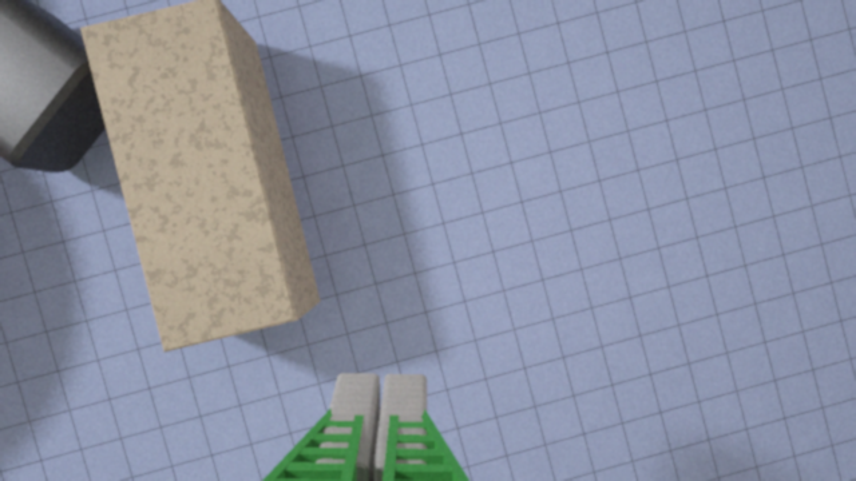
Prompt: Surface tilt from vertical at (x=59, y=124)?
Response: Approximately 0 degrees.

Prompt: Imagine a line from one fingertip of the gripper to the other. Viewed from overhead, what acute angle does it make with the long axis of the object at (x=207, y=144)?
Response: Approximately 76 degrees.

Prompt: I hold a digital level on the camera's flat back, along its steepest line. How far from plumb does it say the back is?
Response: Approximately 88 degrees.

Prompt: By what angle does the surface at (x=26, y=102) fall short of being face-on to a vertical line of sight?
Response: Approximately 0 degrees.

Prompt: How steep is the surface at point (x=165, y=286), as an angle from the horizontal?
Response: Approximately 0 degrees.

